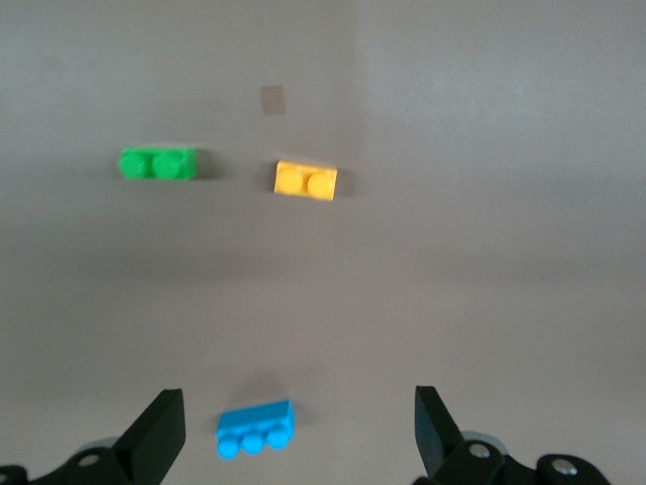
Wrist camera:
lateral delta fingertips to the green brick
[cm] Digits only. Positive means right.
-14.9
Quick one: lateral offset from the jaws to the yellow block (cm)? Digits only. Positive means right.
-1.9
in my own camera frame should I move up or down so I'm pointing straight at the green brick
up
